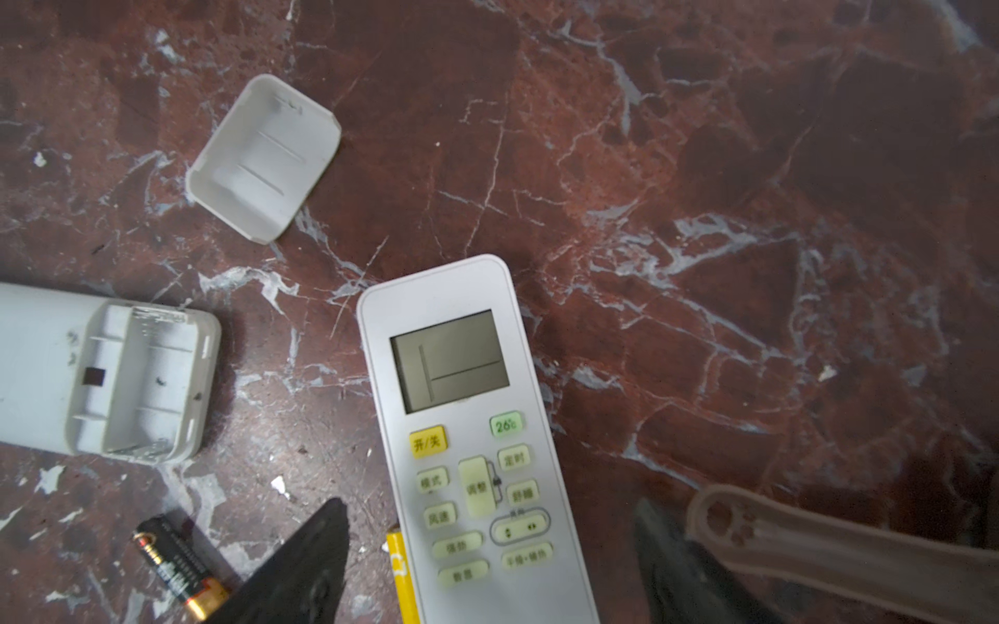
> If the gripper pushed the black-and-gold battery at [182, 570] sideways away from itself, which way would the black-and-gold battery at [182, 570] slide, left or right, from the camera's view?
left
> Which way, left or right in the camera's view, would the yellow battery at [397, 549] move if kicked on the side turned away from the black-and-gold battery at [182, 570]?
left
